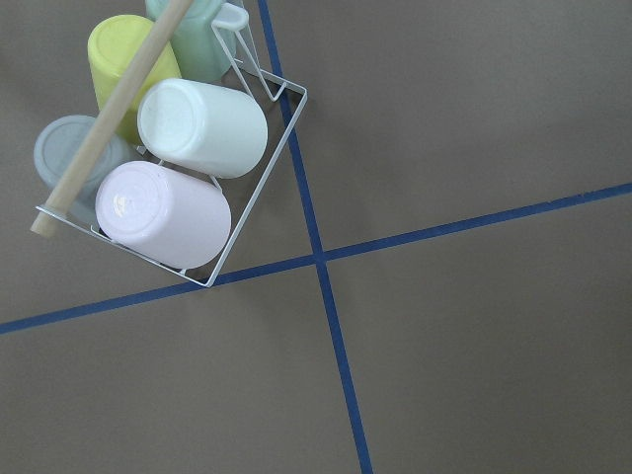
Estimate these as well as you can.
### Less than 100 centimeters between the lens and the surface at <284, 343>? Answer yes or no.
Yes.

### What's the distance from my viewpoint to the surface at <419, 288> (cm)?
44.3

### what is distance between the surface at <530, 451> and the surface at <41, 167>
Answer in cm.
45.9

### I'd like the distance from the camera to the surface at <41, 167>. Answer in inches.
12.2

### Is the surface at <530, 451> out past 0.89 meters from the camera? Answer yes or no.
No.

